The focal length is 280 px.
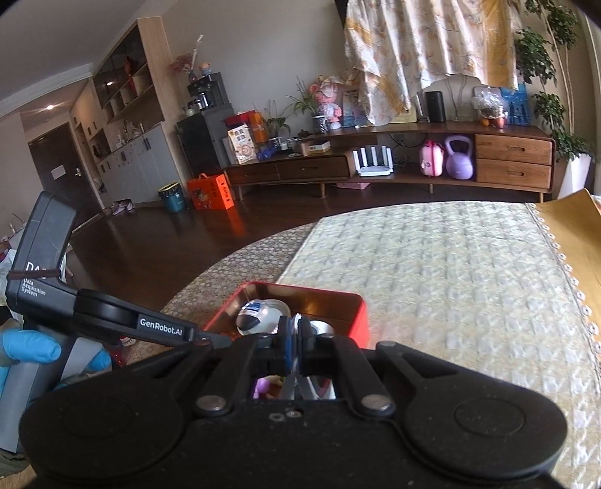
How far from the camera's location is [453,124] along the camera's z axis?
1.412 metres

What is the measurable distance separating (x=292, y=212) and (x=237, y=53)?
1.541 meters

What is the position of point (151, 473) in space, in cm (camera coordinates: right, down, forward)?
(-2.5, 3.8, 3.3)

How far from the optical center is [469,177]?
1391 millimetres

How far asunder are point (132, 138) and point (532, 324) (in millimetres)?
3950

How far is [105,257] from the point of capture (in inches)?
95.68

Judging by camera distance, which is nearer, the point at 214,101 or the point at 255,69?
the point at 255,69

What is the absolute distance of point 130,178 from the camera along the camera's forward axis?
10.965 ft

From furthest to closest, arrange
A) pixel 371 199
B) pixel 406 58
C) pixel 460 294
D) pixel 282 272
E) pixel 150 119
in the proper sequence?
1. pixel 150 119
2. pixel 371 199
3. pixel 406 58
4. pixel 282 272
5. pixel 460 294

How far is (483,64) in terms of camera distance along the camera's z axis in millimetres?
1088

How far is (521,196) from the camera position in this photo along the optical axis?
4.128ft

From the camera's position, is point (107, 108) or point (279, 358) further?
point (107, 108)

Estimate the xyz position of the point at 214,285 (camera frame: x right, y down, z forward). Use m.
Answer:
(-0.164, 0.057, 0.554)

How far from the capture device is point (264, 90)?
2069 mm

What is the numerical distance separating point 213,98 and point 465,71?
2.115m

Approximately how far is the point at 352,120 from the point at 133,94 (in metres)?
2.687

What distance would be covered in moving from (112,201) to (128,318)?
5090 mm

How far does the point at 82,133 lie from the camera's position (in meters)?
3.570

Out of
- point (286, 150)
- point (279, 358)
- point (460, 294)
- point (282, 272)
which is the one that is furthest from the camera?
point (286, 150)

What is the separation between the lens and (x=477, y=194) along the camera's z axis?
1.437 meters

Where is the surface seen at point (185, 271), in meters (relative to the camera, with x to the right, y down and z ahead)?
(-0.707, 0.089, 1.719)

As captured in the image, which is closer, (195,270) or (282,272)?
(282,272)

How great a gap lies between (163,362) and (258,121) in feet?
8.141
